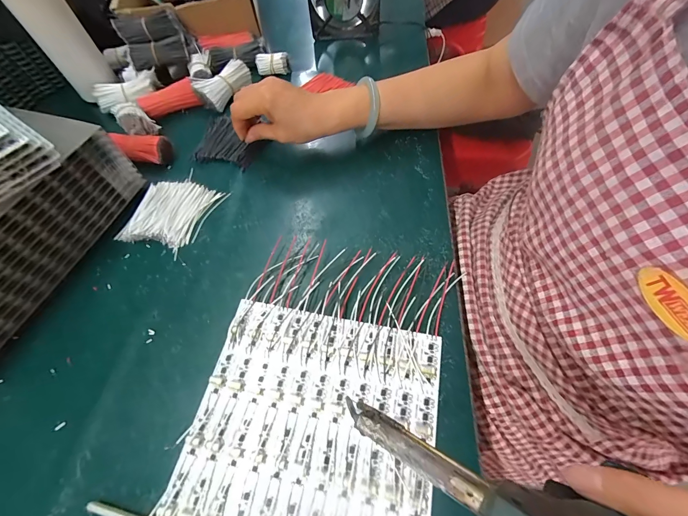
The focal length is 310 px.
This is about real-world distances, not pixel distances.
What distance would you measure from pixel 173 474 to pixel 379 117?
1.350 ft

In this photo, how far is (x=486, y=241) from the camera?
1.212 feet

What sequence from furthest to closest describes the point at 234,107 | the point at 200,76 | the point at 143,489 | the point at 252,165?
the point at 200,76 > the point at 252,165 > the point at 234,107 > the point at 143,489

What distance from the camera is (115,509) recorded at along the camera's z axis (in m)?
0.230

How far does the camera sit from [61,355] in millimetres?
294

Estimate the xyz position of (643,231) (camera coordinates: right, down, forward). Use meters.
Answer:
(0.161, -0.014, 0.166)

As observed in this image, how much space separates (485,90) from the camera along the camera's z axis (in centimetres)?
37.5

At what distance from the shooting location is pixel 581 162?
194 mm

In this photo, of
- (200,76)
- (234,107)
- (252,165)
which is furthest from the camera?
(200,76)

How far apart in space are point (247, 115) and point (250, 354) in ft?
0.892

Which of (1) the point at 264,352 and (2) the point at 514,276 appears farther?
(2) the point at 514,276

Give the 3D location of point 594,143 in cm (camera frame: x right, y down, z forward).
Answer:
(15.1, -6.9, 18.7)

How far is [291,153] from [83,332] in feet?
1.031

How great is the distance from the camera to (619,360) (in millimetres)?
201

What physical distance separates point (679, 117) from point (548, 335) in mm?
196

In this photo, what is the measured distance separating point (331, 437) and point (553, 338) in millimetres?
218

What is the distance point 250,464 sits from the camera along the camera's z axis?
0.791 feet

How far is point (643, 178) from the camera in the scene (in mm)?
165

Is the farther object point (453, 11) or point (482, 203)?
point (453, 11)

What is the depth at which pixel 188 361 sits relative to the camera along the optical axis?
0.949ft

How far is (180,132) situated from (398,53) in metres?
0.414

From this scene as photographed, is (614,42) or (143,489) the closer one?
(614,42)

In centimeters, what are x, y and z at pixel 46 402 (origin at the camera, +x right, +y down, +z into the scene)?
(-26.4, 12.8, 27.5)
